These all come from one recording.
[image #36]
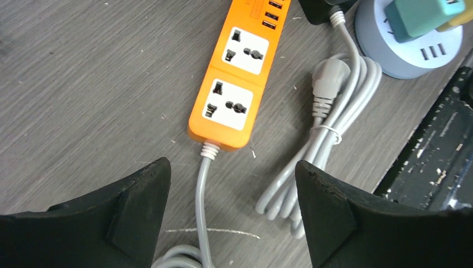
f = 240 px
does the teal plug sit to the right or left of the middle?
right

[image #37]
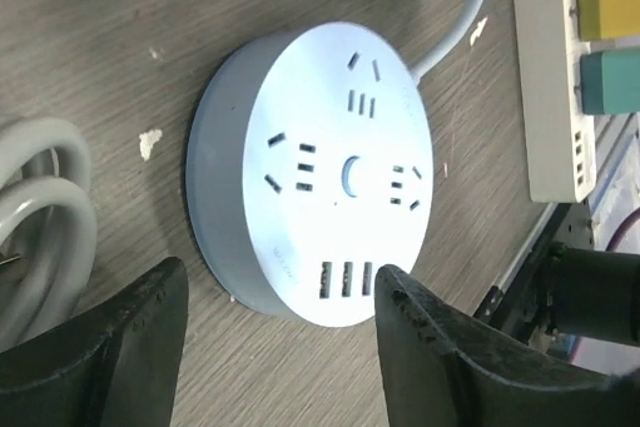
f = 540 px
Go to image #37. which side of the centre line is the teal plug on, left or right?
right

